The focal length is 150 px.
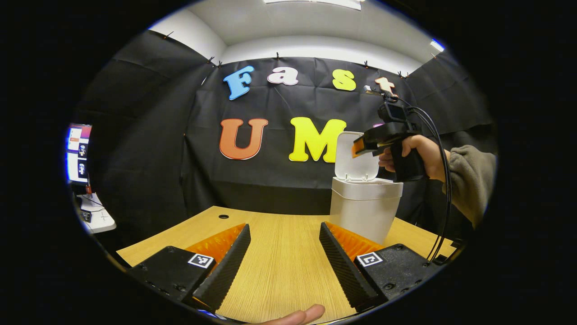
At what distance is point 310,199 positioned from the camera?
0.775 metres

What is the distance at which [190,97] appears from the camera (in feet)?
2.375

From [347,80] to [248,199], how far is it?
1.226 m

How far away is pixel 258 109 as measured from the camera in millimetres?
846

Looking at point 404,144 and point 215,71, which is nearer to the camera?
point 404,144

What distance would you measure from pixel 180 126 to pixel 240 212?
2.354 ft

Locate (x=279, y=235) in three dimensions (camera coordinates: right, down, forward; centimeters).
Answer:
(-3.0, 30.8, 50.5)

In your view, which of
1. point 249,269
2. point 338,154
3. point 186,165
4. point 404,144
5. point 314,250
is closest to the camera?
point 404,144

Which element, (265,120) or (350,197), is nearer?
(350,197)

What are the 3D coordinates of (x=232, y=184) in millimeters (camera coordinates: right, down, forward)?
(-312, 116, 779)

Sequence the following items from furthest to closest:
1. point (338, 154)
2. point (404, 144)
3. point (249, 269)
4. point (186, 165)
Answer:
point (186, 165) > point (338, 154) > point (249, 269) > point (404, 144)

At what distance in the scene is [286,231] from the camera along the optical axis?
1.813 feet

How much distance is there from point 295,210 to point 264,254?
42.2 centimetres

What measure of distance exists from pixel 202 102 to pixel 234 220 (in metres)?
0.869

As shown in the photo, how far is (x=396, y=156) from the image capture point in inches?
9.49

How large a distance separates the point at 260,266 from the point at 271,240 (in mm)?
163

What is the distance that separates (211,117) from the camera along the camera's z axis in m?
0.792

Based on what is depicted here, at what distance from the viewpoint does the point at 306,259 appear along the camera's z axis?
35.0cm

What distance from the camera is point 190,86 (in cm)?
69.2

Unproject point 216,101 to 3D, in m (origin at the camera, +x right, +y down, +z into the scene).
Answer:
(-0.485, -0.508, 0.810)

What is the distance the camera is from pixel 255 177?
79.2 cm

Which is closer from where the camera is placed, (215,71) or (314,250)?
(314,250)

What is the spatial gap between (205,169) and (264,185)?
1.252ft
